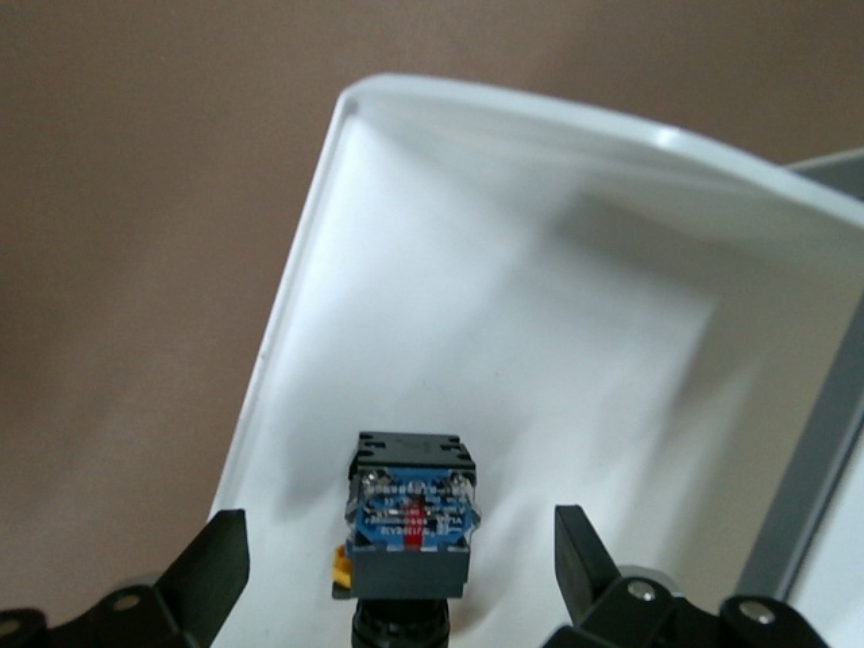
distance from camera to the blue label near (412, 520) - 5.7 inches.
